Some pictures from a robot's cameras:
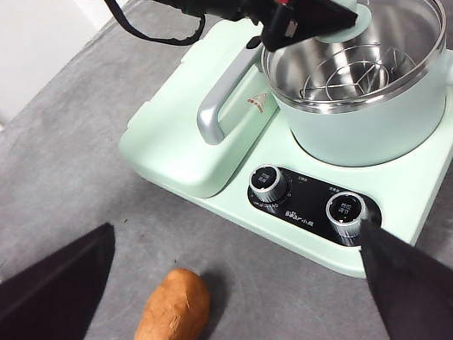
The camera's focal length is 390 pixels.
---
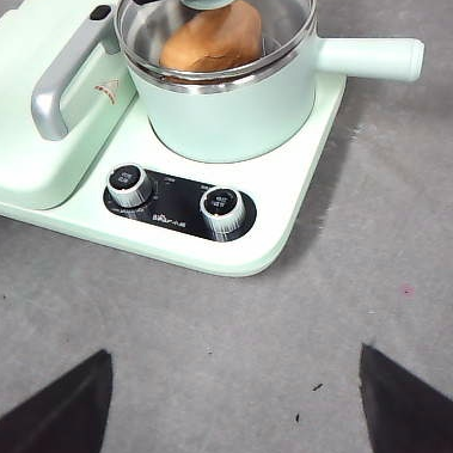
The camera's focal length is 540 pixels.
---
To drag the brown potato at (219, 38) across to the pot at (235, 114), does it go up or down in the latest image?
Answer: down
